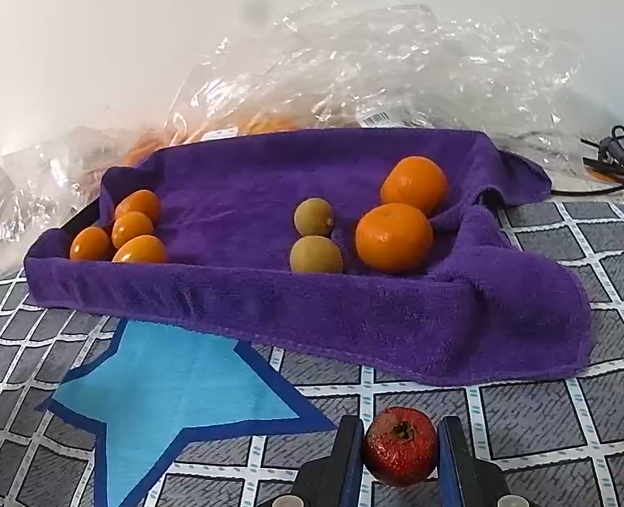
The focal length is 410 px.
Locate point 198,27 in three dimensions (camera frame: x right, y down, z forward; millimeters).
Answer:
(-165, -302, 468)

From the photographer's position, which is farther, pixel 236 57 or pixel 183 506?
pixel 236 57

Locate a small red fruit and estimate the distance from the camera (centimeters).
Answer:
(400, 455), 9.6 centimeters

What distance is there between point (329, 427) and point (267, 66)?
1.348ft

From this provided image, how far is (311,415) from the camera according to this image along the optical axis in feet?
0.497

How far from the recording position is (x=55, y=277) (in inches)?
9.75

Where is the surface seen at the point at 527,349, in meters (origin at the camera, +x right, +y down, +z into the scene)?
(0.084, 0.036, 0.141)

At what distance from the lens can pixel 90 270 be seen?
226mm

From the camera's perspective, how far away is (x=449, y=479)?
8.2 cm

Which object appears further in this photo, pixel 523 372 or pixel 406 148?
pixel 406 148

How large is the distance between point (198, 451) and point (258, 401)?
0.110ft

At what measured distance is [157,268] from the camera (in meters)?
0.201

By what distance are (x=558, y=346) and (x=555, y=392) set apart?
0.019 m

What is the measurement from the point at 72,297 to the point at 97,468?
136mm

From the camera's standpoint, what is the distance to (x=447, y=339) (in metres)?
0.144

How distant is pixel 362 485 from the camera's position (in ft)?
0.394

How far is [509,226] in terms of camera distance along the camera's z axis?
0.786 ft

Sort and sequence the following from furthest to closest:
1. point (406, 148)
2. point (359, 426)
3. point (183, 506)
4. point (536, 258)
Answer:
point (406, 148) > point (536, 258) > point (183, 506) > point (359, 426)
